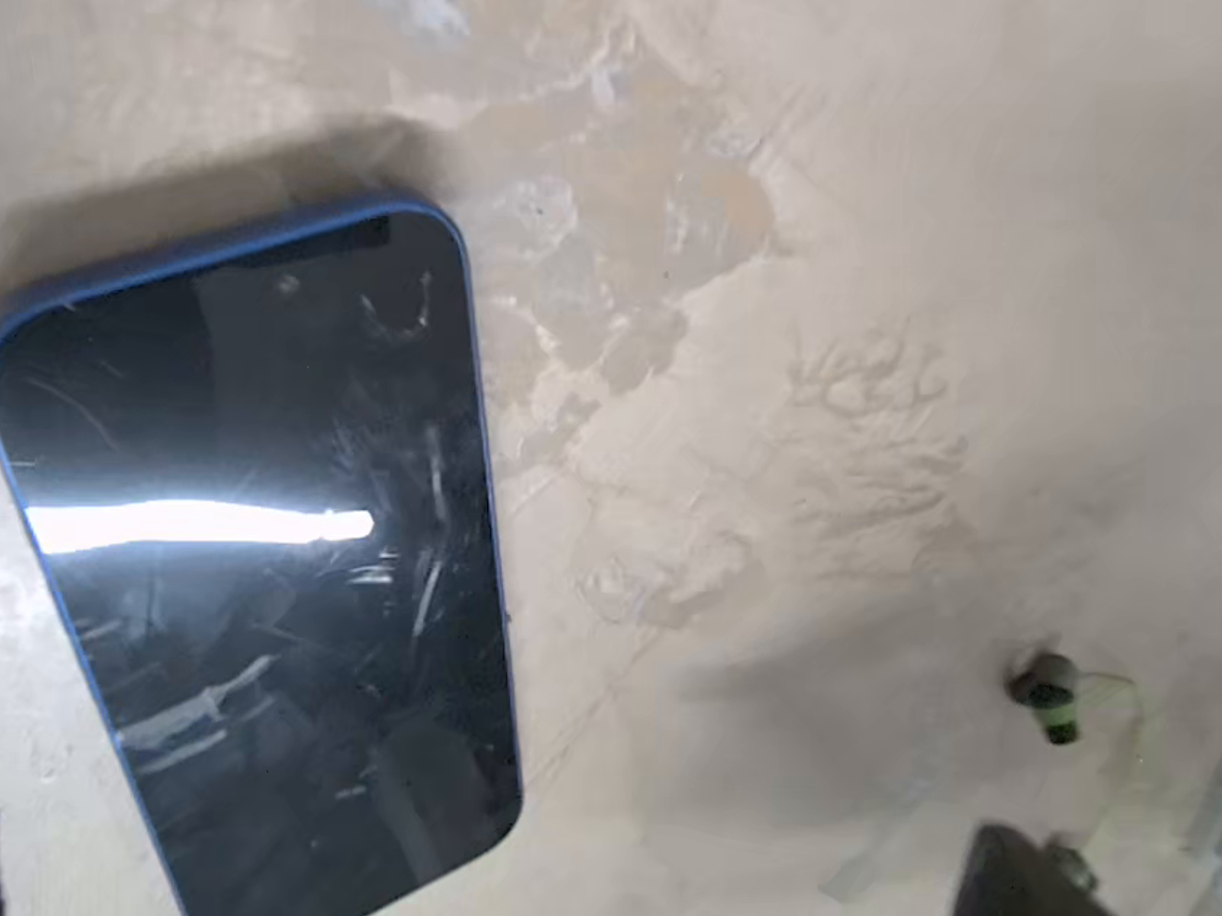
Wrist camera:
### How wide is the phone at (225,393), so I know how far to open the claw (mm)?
~67 mm

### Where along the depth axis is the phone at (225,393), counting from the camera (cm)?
~13.9 cm

